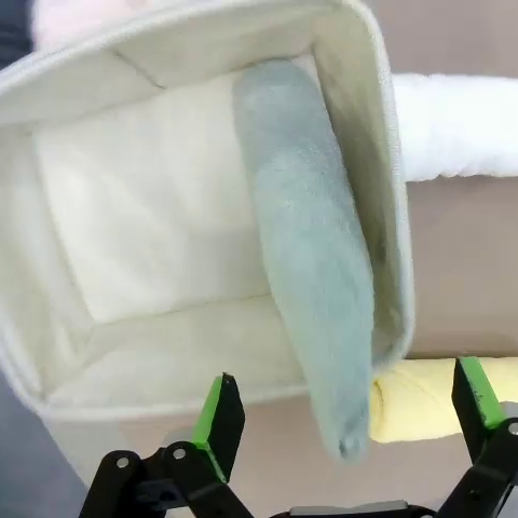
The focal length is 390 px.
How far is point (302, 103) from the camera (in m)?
0.250
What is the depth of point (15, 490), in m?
1.583
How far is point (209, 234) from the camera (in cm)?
32.7
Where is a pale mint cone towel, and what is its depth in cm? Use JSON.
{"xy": [309, 291], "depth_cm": 19.7}
